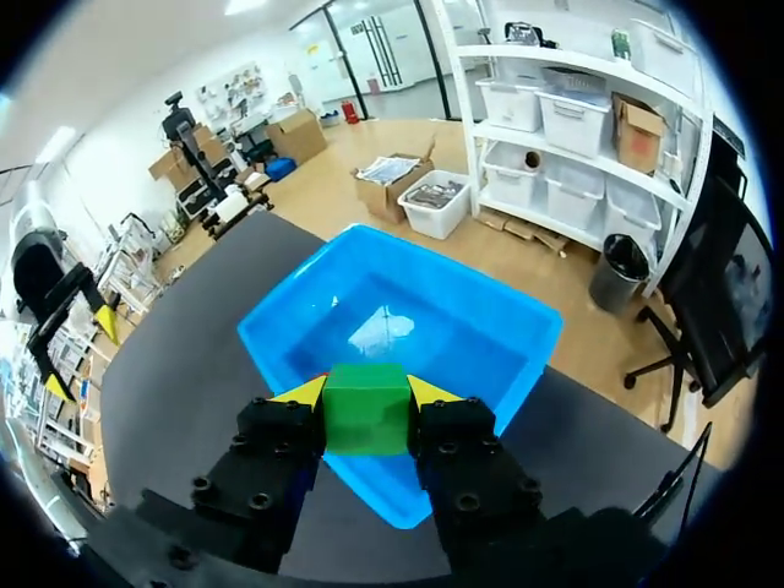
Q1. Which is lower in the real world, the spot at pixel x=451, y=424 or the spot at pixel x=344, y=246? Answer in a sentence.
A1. The one that's lower is the spot at pixel x=344, y=246.

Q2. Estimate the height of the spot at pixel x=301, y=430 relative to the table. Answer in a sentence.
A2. The spot at pixel x=301, y=430 is 150mm above the table.

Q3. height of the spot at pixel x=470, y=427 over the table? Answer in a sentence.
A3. Relative to the table, the height of the spot at pixel x=470, y=427 is 133mm.

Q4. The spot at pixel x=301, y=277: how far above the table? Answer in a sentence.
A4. The spot at pixel x=301, y=277 is 59mm above the table.

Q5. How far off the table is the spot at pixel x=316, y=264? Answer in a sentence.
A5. Measured up from the table, the spot at pixel x=316, y=264 is at 58mm.

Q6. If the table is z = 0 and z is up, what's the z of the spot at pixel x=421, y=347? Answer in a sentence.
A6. Measured up from the table, the spot at pixel x=421, y=347 is at 0mm.

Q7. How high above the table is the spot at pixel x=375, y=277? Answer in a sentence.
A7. Relative to the table, the height of the spot at pixel x=375, y=277 is 0mm.

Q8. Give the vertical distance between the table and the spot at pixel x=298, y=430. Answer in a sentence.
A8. Measured up from the table, the spot at pixel x=298, y=430 is at 150mm.

